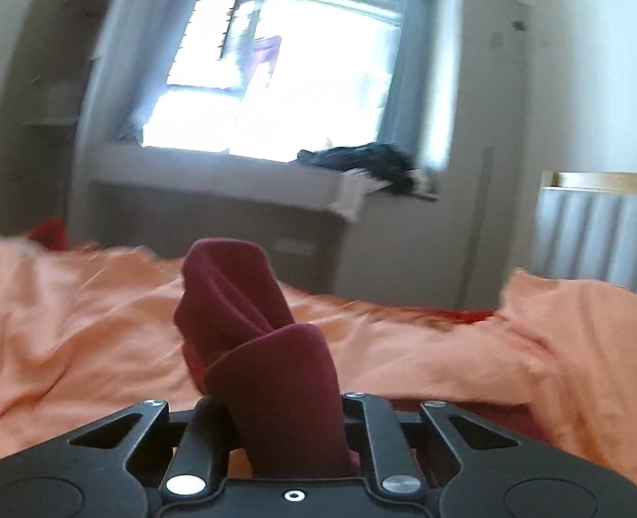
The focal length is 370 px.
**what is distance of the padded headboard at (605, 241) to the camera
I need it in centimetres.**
104.6

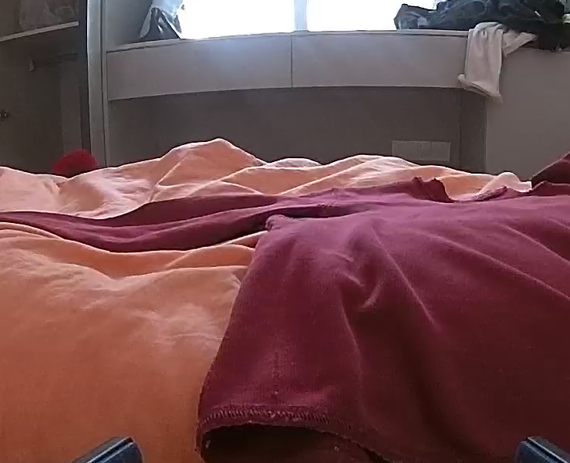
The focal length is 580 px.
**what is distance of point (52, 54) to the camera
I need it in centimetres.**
239.7

